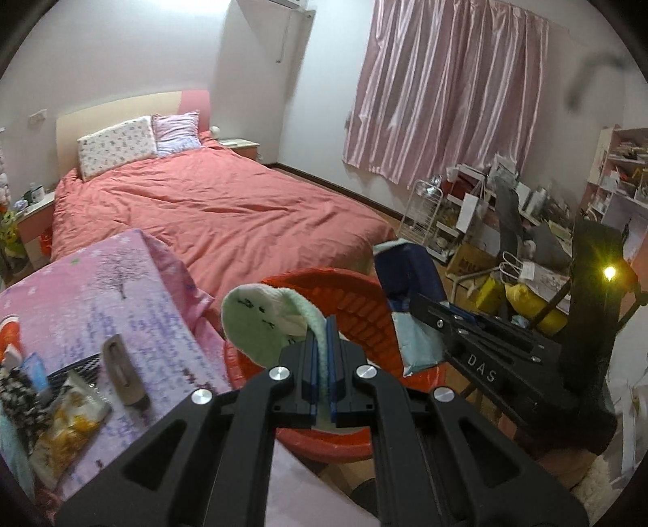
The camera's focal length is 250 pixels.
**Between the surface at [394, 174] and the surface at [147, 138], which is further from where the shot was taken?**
the surface at [394, 174]

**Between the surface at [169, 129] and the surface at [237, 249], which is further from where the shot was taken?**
the surface at [169, 129]

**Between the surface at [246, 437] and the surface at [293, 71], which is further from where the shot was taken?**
the surface at [293, 71]

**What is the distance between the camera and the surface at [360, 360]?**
0.3 ft

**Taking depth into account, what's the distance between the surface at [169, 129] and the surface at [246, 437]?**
7.4 ft

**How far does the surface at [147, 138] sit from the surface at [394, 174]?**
7.1 ft

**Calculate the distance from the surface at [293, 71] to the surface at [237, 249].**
9.0 ft

